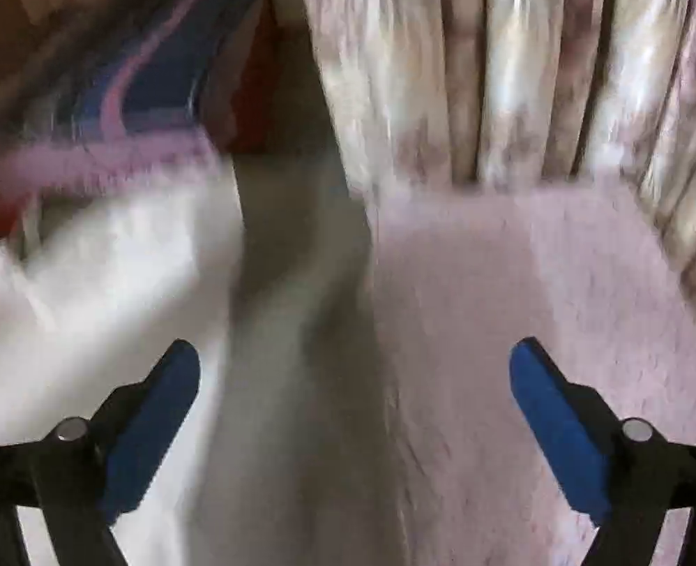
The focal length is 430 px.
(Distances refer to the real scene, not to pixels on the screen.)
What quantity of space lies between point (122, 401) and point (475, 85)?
30.5 cm

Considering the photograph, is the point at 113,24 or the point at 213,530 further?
the point at 113,24

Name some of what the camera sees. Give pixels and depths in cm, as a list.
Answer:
- pink fuzzy cloth (526,307): 27.9 cm

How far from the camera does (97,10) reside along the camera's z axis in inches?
71.01

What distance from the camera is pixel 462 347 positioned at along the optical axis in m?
0.27

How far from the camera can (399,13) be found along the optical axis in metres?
0.22

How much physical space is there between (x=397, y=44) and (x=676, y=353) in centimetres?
28.5

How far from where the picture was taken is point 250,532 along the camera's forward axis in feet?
0.75

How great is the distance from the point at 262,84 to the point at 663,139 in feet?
5.44

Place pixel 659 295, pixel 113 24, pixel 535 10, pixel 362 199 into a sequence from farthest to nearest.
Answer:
pixel 113 24
pixel 362 199
pixel 659 295
pixel 535 10

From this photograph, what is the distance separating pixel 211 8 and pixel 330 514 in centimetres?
167.8

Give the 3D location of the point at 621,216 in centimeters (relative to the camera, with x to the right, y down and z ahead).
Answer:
(23.0, -4.9, 30.6)

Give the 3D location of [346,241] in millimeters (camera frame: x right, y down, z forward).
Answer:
(-1, -32, 338)

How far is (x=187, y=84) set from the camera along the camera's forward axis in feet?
3.40

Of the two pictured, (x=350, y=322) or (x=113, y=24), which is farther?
(x=113, y=24)

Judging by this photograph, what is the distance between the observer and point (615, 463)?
0.213ft

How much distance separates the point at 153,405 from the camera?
91mm

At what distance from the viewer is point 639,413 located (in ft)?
0.72
